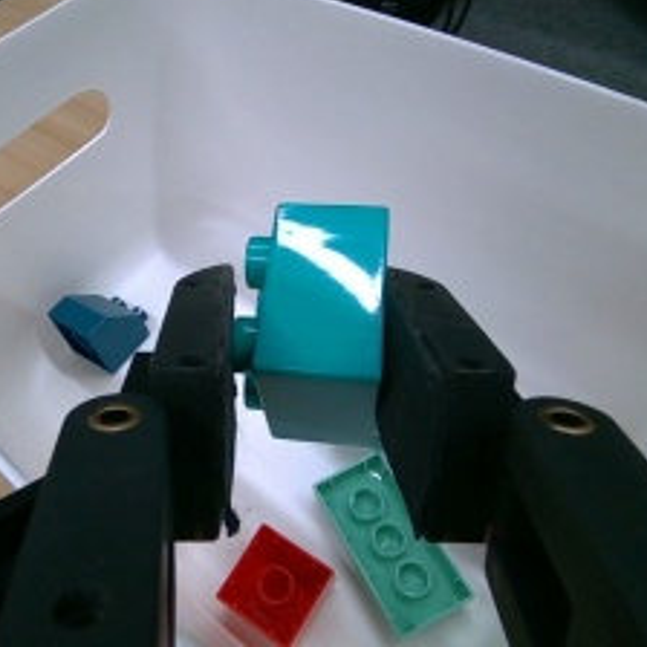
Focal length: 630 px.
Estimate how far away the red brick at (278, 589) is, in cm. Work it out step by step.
Physical size: about 3.1 cm
Opposite edges: (238, 563), (313, 613)
Apparent size = sqrt((313 - 238)^2 + (613 - 563)^2) = 90 px
Distance = focal length * physical size / apparent size = 630 * 3.1 / 90 = 21.7 cm
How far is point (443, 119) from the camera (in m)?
0.22
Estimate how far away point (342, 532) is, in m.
0.24
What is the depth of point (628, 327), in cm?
21.6
